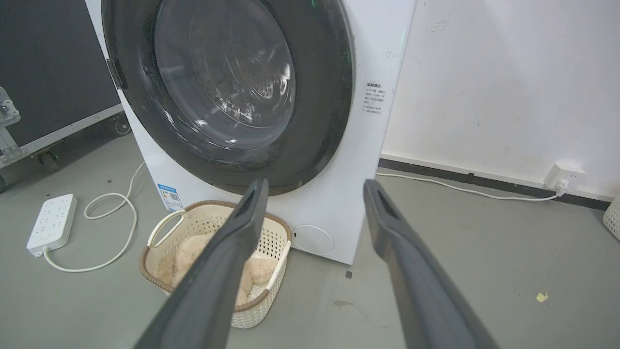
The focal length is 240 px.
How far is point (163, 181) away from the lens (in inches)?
26.63

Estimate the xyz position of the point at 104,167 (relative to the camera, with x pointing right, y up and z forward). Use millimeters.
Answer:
(-890, 15, 1008)

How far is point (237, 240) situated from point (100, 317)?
71.1cm

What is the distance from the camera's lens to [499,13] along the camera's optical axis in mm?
657

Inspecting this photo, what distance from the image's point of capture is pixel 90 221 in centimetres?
75.8

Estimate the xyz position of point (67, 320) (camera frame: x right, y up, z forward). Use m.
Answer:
(-0.561, -0.347, 0.513)

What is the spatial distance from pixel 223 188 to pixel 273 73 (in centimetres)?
27.3

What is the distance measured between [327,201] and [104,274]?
0.625 metres

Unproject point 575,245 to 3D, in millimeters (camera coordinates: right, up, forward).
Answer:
(851, -241, 717)

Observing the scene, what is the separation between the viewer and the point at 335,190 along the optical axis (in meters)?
0.496

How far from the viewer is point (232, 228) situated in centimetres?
8.5

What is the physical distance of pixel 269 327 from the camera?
0.530 metres

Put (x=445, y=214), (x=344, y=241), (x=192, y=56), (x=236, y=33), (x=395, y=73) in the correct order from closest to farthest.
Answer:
(x=395, y=73), (x=236, y=33), (x=192, y=56), (x=344, y=241), (x=445, y=214)

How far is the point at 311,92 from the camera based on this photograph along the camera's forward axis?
36.4cm

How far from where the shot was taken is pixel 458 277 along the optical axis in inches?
24.90

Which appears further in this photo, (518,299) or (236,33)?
(518,299)

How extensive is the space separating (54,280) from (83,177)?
1.697 ft

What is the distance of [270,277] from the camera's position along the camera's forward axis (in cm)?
57.6

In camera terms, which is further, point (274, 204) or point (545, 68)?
point (545, 68)

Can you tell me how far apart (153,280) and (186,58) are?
0.453 metres

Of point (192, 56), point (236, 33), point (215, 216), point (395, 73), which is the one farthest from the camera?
point (215, 216)

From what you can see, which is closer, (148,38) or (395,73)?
(395,73)

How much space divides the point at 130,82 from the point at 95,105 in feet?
2.722
